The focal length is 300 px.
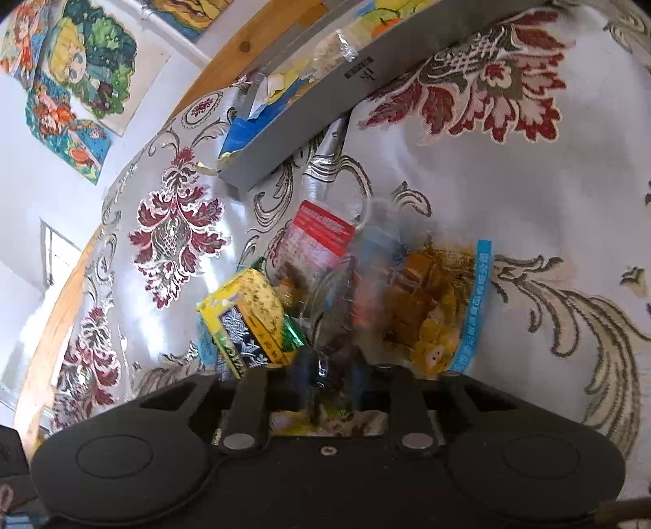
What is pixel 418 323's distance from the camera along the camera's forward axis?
0.483 feet

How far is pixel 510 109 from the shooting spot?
115 mm

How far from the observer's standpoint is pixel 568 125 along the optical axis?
9.5 cm

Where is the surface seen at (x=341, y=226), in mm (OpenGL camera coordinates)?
(7, 31, -172)

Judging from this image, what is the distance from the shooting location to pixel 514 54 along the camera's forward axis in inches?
4.23

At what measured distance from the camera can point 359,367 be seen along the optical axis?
0.331 feet

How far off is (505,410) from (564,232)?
8.7 cm

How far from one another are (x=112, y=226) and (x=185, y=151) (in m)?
0.160

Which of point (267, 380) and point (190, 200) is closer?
point (267, 380)

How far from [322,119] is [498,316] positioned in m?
0.190

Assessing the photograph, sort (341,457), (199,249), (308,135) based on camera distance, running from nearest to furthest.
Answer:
(341,457) < (308,135) < (199,249)

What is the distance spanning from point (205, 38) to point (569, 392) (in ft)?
2.096

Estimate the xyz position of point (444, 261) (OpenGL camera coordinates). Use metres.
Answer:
(0.058, 0.010, -0.145)

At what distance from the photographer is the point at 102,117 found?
1.622ft

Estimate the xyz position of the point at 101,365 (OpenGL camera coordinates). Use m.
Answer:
(-0.315, -0.118, -0.320)

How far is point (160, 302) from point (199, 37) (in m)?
0.468

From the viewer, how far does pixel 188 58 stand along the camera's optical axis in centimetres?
41.1

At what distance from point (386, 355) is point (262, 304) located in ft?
0.248

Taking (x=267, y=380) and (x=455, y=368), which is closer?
(x=267, y=380)

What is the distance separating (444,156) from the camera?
0.478 feet

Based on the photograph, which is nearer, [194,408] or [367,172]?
[194,408]

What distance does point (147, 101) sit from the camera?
0.481 meters

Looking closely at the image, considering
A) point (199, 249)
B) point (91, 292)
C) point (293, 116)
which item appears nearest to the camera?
point (293, 116)
